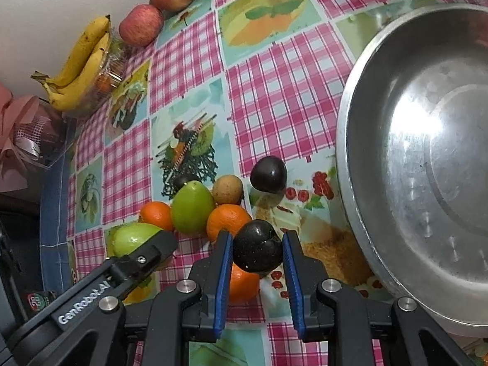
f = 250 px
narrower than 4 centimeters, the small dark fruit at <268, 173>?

Yep

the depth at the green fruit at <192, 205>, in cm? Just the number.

20

